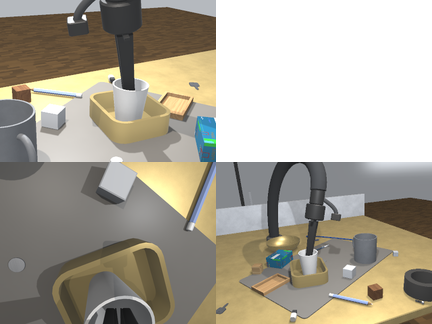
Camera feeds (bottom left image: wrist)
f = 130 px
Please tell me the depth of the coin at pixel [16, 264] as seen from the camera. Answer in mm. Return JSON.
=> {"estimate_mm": 178}
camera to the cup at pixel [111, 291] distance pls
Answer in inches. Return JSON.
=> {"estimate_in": 5.1}
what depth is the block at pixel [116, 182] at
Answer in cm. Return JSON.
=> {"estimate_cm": 15.3}
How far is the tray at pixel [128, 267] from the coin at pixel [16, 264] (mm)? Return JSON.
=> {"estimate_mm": 157}
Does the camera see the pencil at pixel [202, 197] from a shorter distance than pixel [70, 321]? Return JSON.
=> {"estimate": false}
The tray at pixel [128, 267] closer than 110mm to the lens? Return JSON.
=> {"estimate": false}
